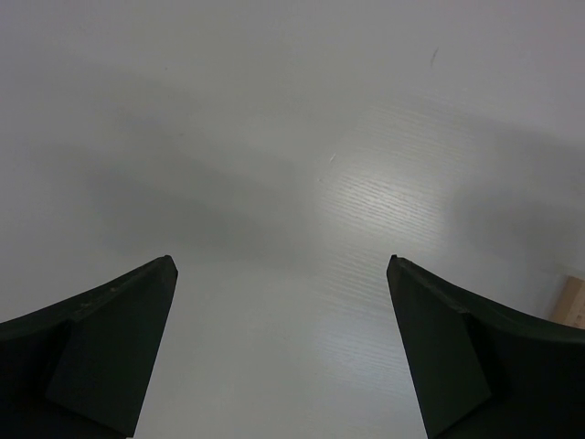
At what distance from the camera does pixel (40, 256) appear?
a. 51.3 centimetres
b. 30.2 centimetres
b
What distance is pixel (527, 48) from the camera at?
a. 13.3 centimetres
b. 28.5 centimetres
b
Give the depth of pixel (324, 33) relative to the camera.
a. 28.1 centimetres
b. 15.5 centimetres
a
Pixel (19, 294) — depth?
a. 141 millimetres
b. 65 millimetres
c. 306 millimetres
c
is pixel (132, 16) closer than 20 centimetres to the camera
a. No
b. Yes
a
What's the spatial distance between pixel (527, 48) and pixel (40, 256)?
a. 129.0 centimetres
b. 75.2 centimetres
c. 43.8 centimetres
c
